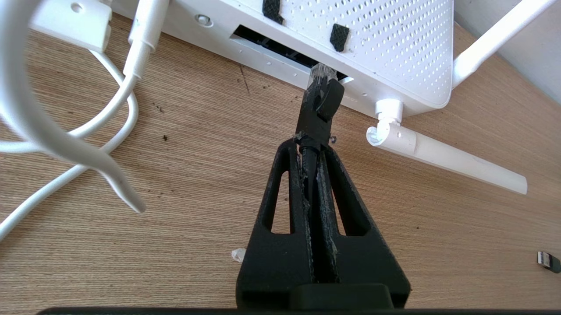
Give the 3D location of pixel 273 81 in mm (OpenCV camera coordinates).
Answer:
(-4, -41, 145)

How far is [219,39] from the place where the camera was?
118 mm

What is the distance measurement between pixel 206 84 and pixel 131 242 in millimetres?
72

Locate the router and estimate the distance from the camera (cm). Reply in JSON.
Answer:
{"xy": [373, 39], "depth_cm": 13.0}

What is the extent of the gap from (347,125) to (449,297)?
0.149m

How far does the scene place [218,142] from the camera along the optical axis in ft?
0.415

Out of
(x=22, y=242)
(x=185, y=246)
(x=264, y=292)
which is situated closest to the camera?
(x=264, y=292)

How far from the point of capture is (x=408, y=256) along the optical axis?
0.603ft

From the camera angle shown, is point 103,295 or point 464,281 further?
point 464,281

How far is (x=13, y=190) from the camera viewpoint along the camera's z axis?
89 millimetres

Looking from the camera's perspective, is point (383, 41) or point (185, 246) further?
point (383, 41)

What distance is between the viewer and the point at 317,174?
10.2 centimetres

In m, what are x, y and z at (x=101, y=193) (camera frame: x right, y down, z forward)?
(-0.064, 0.012, 0.102)

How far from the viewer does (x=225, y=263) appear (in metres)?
0.122

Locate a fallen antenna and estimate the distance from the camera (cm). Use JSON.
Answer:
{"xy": [443, 155], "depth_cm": 16.8}

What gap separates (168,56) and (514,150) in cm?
33.7

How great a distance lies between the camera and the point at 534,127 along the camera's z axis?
32.5 centimetres

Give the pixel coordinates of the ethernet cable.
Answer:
(316, 107)

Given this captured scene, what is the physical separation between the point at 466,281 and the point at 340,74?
0.631 ft

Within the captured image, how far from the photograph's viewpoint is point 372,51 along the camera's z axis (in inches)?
5.13
